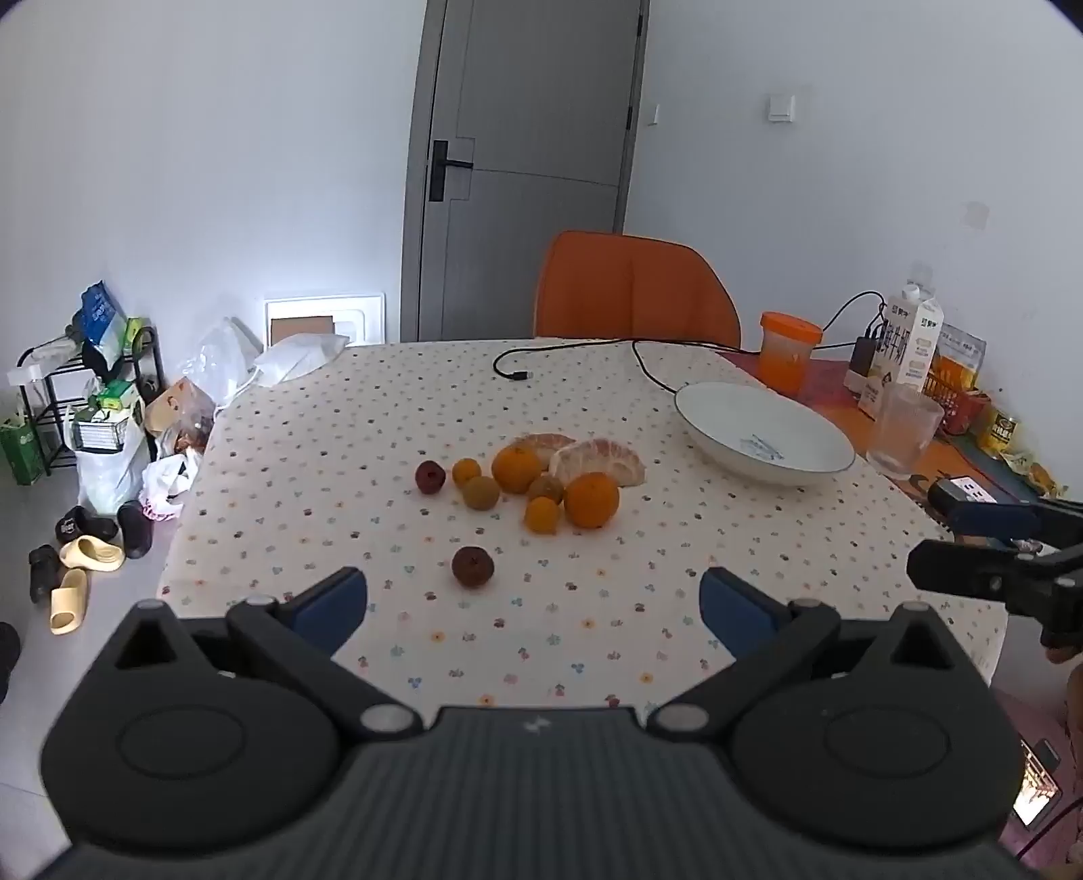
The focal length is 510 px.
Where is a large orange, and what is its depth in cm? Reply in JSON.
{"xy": [592, 496], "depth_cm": 36.2}
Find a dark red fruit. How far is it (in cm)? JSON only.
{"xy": [472, 566], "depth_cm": 30.3}
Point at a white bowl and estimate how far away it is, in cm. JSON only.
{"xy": [761, 435], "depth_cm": 54.3}
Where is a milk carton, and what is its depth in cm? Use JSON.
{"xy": [908, 343], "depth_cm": 58.7}
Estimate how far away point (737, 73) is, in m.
1.156
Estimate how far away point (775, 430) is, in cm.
55.0
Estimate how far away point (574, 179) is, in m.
1.795
